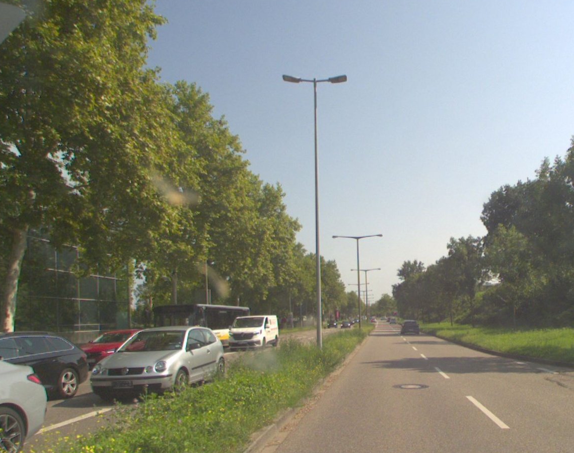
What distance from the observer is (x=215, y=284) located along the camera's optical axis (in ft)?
160

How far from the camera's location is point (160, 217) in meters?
24.5

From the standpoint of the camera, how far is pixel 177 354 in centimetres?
1037

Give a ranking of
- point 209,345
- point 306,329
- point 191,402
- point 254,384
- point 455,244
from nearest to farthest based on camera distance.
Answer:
point 191,402 → point 254,384 → point 209,345 → point 455,244 → point 306,329

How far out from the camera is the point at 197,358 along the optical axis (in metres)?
11.1

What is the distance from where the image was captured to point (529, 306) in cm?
3386

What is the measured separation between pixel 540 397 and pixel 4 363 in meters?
8.21

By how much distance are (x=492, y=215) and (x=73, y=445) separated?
161 ft

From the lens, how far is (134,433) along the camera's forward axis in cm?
544

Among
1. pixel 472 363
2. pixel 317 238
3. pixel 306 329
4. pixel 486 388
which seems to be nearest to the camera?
pixel 486 388

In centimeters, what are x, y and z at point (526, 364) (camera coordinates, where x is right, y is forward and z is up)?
(797, 1462, -441)

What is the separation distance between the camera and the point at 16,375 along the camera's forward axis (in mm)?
6277

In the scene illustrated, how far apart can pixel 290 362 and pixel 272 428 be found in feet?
17.7

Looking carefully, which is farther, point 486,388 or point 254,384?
point 486,388

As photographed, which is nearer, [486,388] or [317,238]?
[486,388]

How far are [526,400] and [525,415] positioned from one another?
1.39 m

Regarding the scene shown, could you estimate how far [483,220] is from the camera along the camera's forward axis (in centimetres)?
4938

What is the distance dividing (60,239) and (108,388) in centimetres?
1826

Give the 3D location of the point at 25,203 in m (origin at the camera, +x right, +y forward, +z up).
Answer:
(-9.54, 21.51, 0.64)

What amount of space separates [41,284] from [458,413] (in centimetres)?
4694

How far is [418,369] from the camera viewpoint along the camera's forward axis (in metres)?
13.9

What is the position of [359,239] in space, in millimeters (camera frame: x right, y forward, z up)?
(7828, 51011, -1315)
